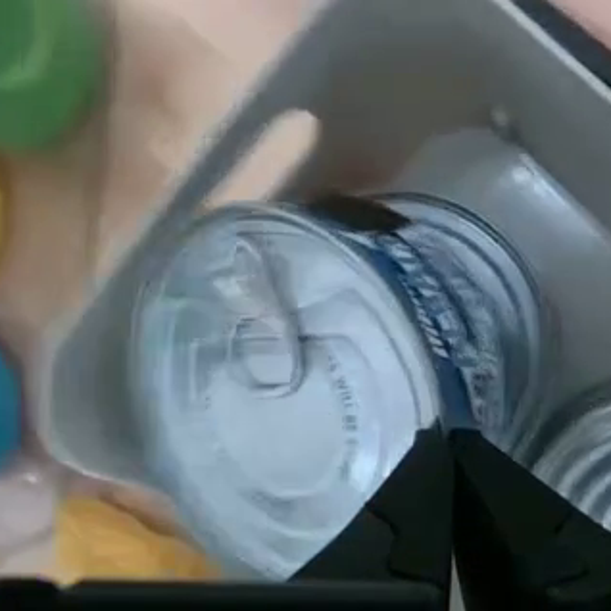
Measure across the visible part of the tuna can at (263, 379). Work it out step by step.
True size ≈ 7.1 cm
Endpoints: (156, 472), (411, 253)
Size in pixels = √((411 - 156)² + (472 - 253)²) = 336 px
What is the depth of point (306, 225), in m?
0.114
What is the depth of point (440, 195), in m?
0.191
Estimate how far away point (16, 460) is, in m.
0.256
